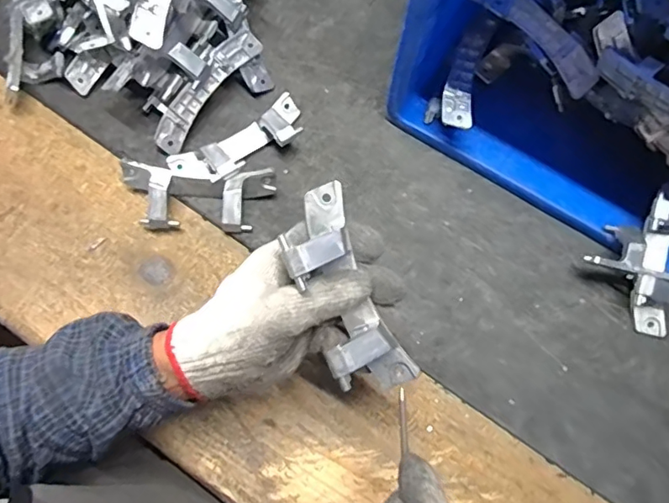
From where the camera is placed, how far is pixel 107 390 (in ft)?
1.18

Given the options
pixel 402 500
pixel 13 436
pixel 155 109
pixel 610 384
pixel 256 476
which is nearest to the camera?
pixel 402 500

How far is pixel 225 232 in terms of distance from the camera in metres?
0.53

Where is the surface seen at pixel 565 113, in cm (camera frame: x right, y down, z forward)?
(25.6, -15.3, 59.1)

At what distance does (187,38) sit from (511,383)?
1.575ft

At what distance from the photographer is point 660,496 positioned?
1.562 ft

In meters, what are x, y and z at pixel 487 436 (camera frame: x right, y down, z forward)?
(0.141, 0.172, 0.489)

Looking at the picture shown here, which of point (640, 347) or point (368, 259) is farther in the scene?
point (640, 347)

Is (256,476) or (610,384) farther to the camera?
(610,384)

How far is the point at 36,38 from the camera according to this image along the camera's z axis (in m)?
0.60

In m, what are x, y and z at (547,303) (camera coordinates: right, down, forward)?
(0.214, 0.052, 0.533)

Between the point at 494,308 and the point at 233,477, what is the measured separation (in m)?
0.29

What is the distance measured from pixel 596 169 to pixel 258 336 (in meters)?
0.44

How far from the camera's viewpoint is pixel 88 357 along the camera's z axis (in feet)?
1.26

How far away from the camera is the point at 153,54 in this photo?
20.55 inches

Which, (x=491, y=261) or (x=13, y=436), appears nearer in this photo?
(x=13, y=436)

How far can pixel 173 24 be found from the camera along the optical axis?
0.53m

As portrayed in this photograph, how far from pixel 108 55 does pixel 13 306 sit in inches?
11.08

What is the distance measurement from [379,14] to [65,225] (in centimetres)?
43.0

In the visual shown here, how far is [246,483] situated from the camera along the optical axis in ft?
1.52

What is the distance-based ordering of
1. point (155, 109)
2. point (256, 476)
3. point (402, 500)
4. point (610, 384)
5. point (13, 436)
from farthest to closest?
1. point (155, 109)
2. point (610, 384)
3. point (256, 476)
4. point (13, 436)
5. point (402, 500)

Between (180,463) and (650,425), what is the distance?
17.24 inches

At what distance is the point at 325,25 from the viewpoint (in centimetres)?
63.1
